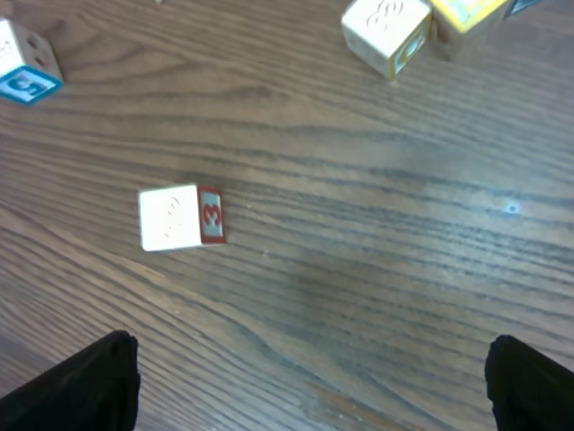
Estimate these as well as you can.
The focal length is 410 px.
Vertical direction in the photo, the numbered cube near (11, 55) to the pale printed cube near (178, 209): down.
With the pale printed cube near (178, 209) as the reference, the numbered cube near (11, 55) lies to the left in the picture.
